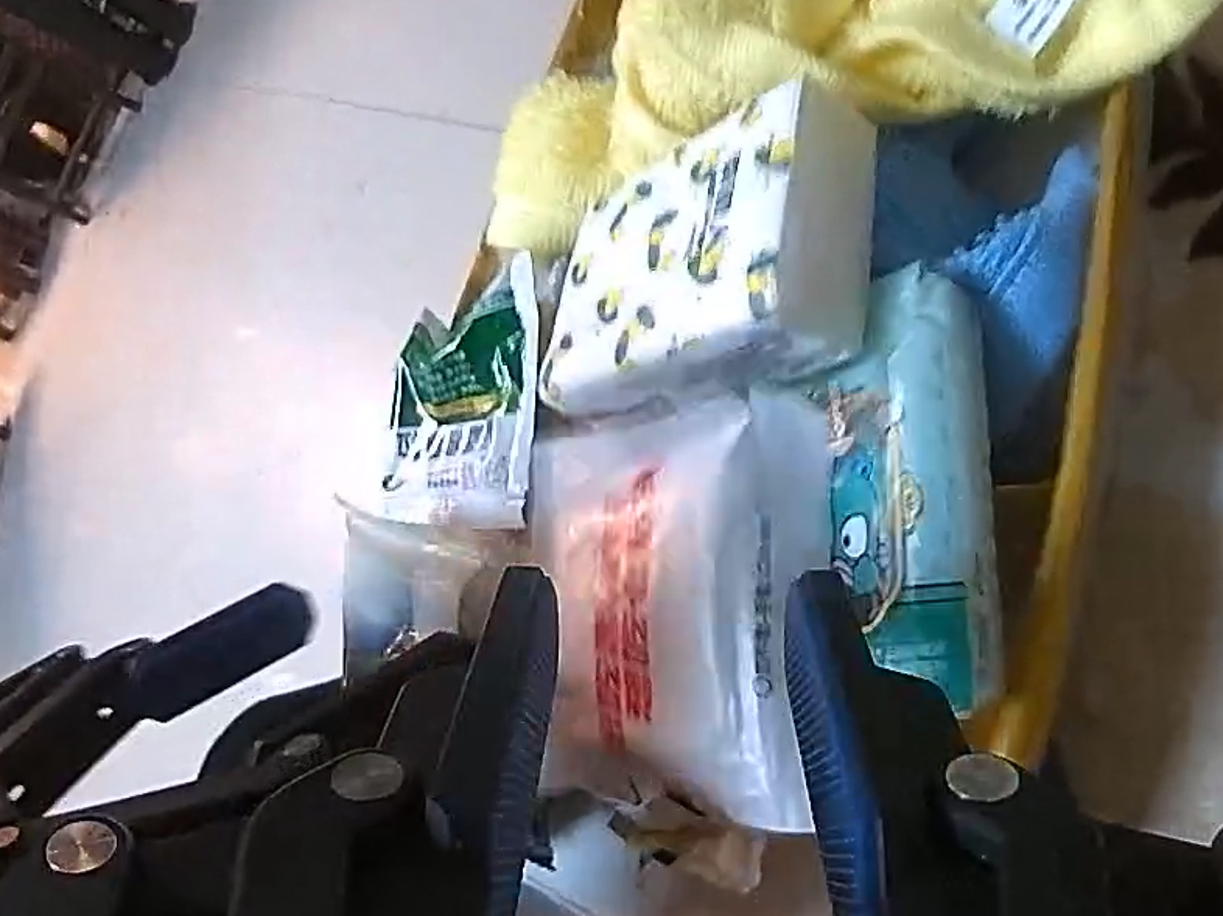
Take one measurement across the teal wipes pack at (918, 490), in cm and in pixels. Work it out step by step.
Real span ≈ 2.6 cm
Edge pixels: (830, 499), (990, 484)
Span in the image = √((990 - 830)² + (499 - 484)²) = 161 px
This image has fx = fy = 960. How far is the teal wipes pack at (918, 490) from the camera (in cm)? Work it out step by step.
Distance from the camera = focal length · real span / span in the image = 960 · 2.6 / 161 = 15.5 cm
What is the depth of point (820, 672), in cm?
9.9
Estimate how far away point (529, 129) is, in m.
0.243
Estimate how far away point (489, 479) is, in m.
0.230
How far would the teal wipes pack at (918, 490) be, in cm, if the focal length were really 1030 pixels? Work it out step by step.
Distance from the camera = focal length · real span / span in the image = 1030 · 2.6 / 161 = 16.6 cm
